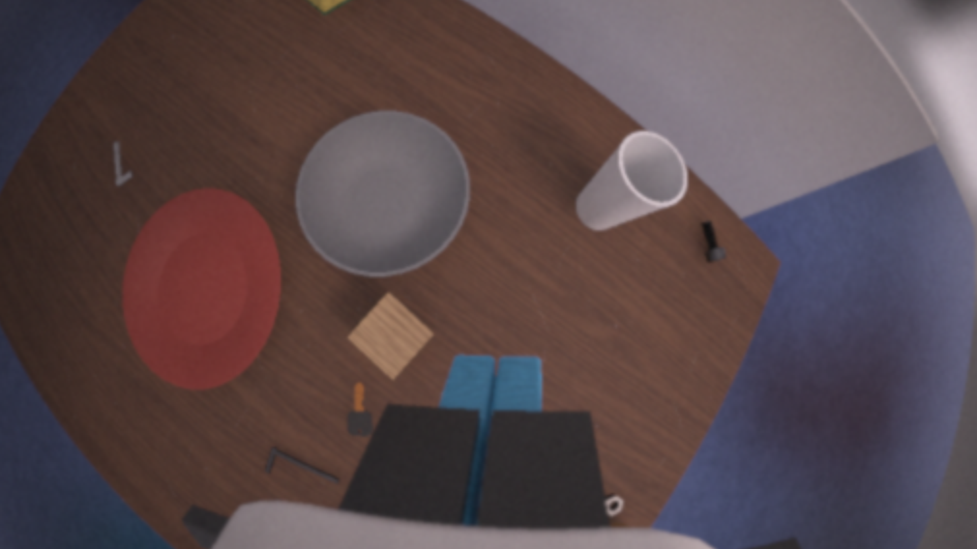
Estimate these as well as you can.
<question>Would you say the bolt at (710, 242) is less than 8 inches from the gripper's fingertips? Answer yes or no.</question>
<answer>No.</answer>
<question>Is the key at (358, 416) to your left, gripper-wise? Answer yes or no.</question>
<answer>Yes.</answer>
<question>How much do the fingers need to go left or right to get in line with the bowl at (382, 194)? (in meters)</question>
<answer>Left 0.130 meters.</answer>
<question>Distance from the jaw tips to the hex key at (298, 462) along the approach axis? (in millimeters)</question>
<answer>Approximately 120 millimeters.</answer>
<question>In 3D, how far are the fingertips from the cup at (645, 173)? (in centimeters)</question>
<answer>Approximately 29.9 centimeters.</answer>
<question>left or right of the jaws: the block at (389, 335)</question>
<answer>Left.</answer>
